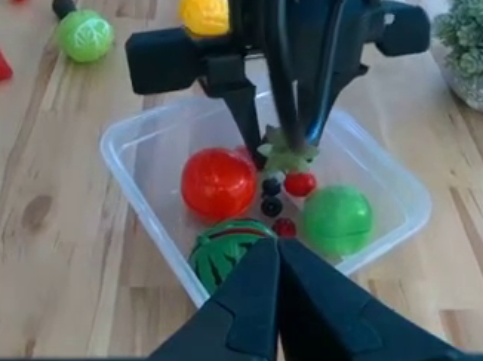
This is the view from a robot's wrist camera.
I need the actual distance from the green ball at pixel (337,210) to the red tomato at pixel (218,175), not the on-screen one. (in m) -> Roughly 0.082 m.
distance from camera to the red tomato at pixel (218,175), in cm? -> 32.6 cm.
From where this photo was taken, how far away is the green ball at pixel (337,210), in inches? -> Its depth is about 12.0 in.
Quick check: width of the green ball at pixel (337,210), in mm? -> About 44 mm.
